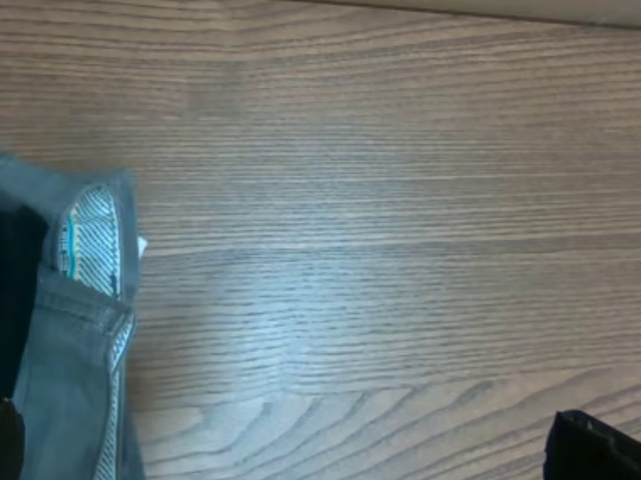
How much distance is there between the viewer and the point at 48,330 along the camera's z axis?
0.21 meters

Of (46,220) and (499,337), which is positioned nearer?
(46,220)

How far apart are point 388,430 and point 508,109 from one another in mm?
236

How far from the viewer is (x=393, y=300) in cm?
35.1

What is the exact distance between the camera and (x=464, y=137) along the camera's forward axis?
383 millimetres

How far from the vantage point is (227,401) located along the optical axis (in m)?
0.31

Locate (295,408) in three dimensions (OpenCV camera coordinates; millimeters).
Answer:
(-15, 99, 323)

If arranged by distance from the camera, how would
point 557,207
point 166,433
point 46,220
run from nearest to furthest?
1. point 46,220
2. point 166,433
3. point 557,207

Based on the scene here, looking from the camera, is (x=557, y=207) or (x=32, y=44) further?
(x=557, y=207)

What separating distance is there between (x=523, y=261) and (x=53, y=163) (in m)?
0.31

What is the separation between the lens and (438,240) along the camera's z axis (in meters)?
0.37

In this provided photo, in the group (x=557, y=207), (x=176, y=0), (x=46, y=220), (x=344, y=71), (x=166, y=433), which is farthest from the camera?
(x=557, y=207)

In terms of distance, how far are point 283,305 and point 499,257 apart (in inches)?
6.03

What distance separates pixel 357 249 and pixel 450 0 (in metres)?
0.19

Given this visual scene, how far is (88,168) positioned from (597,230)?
0.35 meters

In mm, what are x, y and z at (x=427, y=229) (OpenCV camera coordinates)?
(69, -7, 365)

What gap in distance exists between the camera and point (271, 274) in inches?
12.99

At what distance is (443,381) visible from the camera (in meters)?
0.35

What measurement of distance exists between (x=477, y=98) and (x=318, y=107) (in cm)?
11.8

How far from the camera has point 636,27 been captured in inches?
17.61

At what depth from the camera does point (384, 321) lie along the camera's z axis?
0.35 metres

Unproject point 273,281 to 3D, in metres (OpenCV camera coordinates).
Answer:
(-0.029, 0.025, 0.330)

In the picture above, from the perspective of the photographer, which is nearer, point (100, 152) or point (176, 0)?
point (100, 152)
